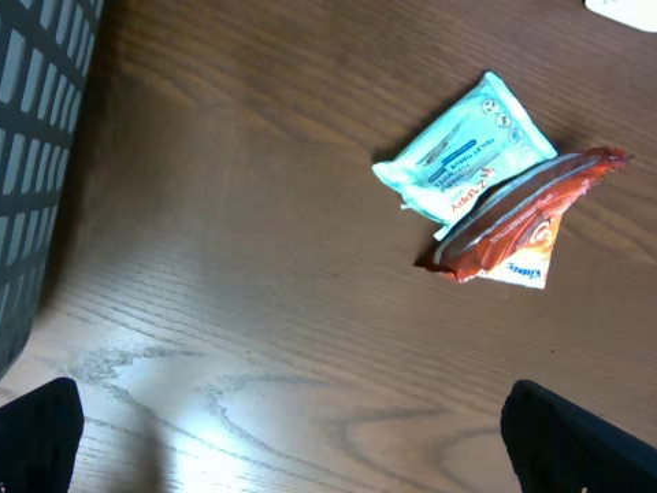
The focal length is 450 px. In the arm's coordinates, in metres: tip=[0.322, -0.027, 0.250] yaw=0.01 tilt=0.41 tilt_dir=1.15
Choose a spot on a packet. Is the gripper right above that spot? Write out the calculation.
Packet: pixel (482, 143)
Going straight down, the gripper lands at: (229, 262)
Error right in the image ~ 0.189 m
Error up in the image ~ 0.094 m
Image right, in the arm's axes = (cos(yaw), sin(yaw)) = (cos(0.01), sin(0.01)) = (1.000, 0.010)
Image up, in the arm's axes = (-sin(yaw), cos(yaw)) = (-0.010, 1.000)
Move = error right * image right + error up * image up = 0.189 * (1.000, 0.010) + 0.094 * (-0.010, 1.000) = (0.188, 0.096) m
New position = tip + move = (0.322, -0.027) + (0.188, 0.096) = (0.510, 0.069) m
Distance to move = sqrt(0.188**2 + 0.096**2) = 0.211 m
Lined up (within 0.02 m)? 0.211 >= 0.02, so no
